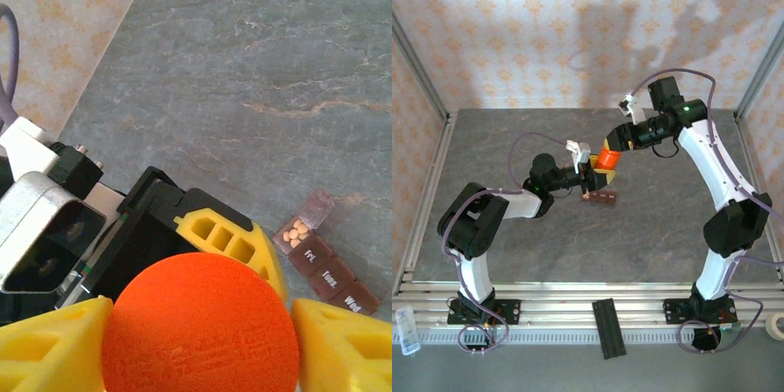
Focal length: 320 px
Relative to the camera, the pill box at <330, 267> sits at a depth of 30 cm.
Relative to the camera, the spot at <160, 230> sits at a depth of 19 cm.
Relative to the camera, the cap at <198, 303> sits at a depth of 8 cm.
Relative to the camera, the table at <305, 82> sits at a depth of 38 cm.
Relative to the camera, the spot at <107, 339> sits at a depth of 8 cm.
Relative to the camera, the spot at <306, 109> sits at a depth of 37 cm.
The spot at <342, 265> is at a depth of 30 cm.
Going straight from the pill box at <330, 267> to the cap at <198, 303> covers 26 cm.
